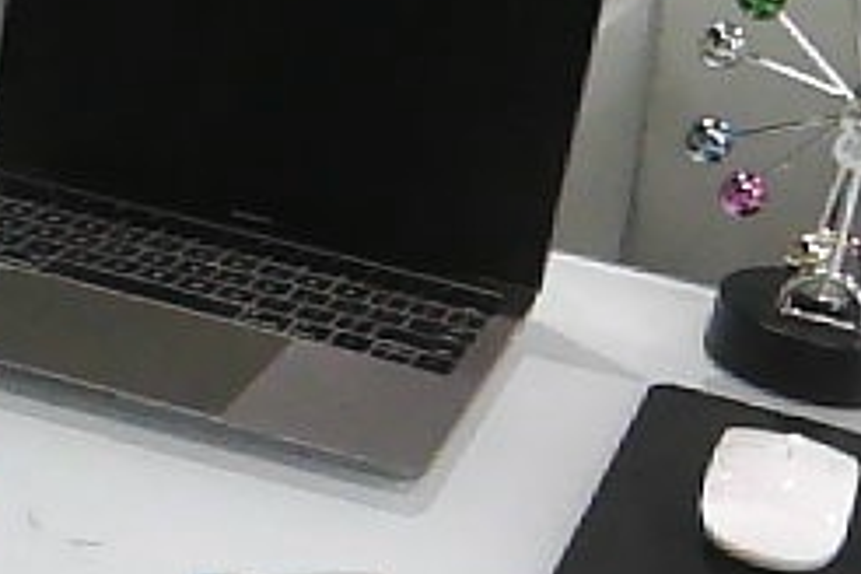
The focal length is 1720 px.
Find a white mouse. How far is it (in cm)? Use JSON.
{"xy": [778, 488], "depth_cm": 66.6}
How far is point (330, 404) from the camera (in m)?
0.698
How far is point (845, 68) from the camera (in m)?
1.110
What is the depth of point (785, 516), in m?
0.651
